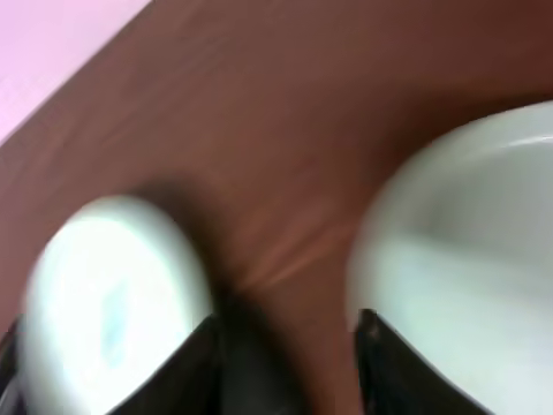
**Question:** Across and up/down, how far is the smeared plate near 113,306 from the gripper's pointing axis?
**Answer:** left by 13.7cm, then down by 12.7cm

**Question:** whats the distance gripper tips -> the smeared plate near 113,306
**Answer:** 25.1cm

